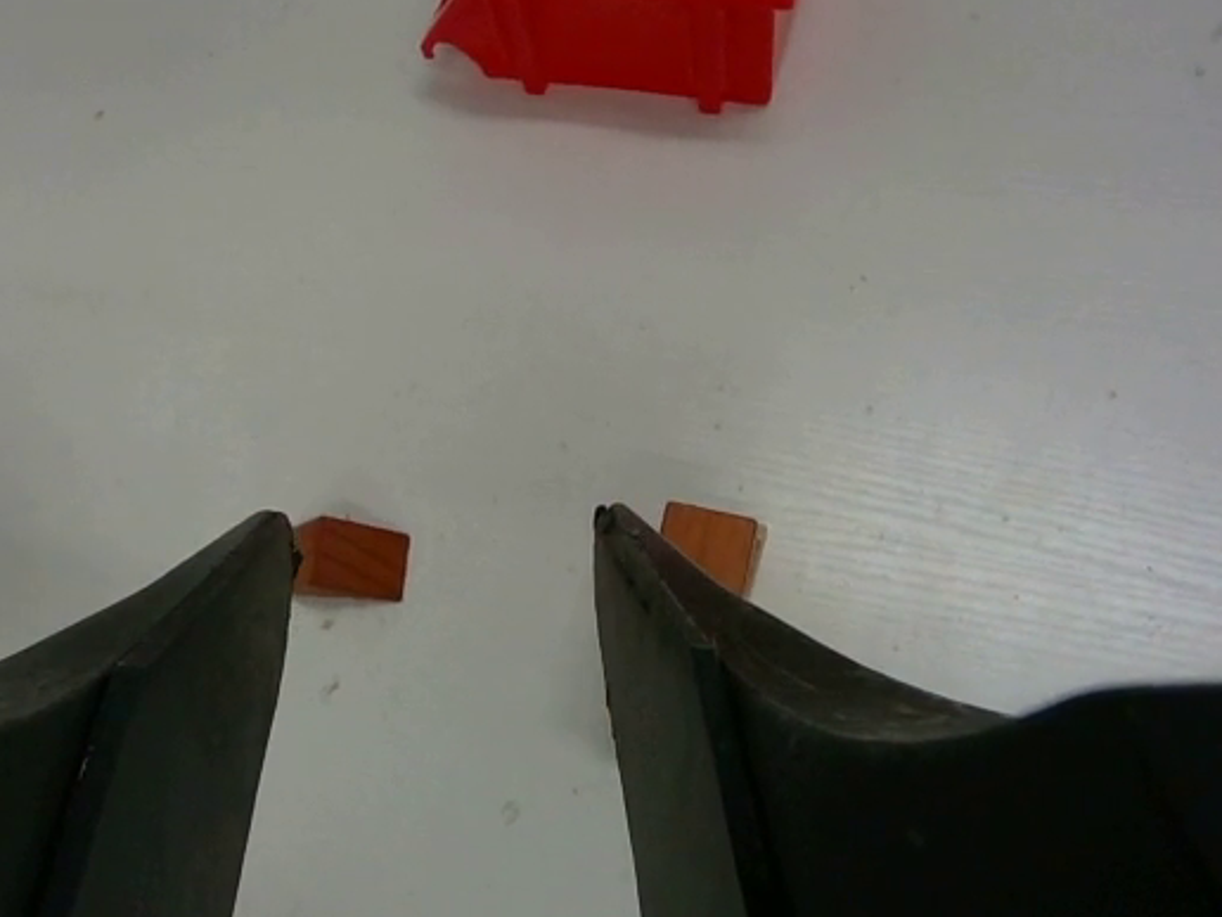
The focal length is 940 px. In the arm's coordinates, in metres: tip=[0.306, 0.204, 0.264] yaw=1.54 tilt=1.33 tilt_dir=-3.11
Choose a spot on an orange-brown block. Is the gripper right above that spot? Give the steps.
Orange-brown block: at (356, 562)
Where the gripper would land: (631, 713)
Error right in the picture ~ -0.105 m
Error up in the picture ~ 0.062 m
Picture right, in the arm's axes = (cos(yaw), sin(yaw)) = (cos(1.54), sin(1.54)) = (0.031, 1.000)
Picture up, in the arm's axes = (-sin(yaw), cos(yaw)) = (-1.000, 0.031)
Move = error right * picture right + error up * picture up = -0.105 * (0.031, 1.000) + 0.062 * (-1.000, 0.031) = (-0.065, -0.103) m
Goal = tip + move = (0.306, 0.204) + (-0.065, -0.103) = (0.241, 0.101) m
Distance to move = sqrt((-0.065)**2 + (-0.103)**2) = 0.122 m
Lined up (within 0.02 m)? 0.122 >= 0.02, so no
